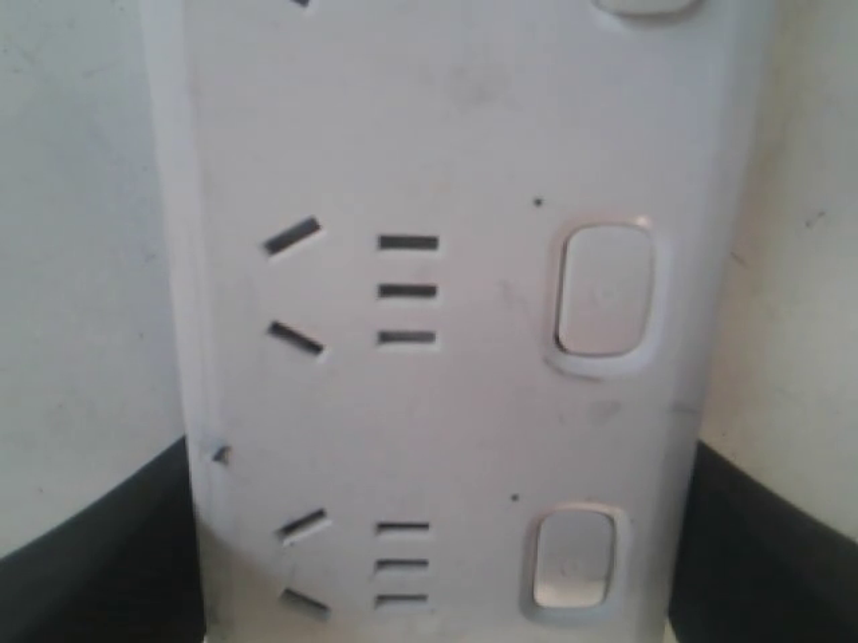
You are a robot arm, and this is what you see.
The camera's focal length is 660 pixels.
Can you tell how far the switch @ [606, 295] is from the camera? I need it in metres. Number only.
0.077
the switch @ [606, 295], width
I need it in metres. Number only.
0.010
